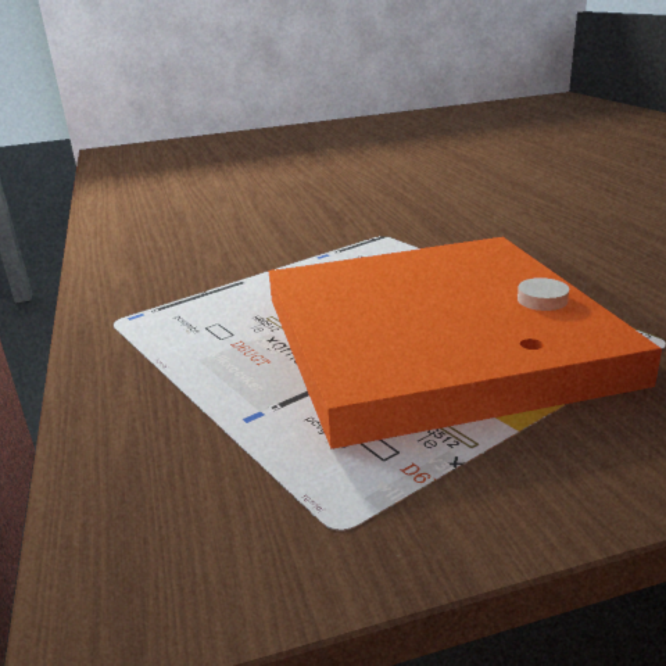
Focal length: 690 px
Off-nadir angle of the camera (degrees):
62
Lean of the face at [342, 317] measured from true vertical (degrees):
90
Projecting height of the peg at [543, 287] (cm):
1
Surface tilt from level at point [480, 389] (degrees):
89
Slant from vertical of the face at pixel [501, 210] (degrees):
90
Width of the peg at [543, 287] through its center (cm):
3
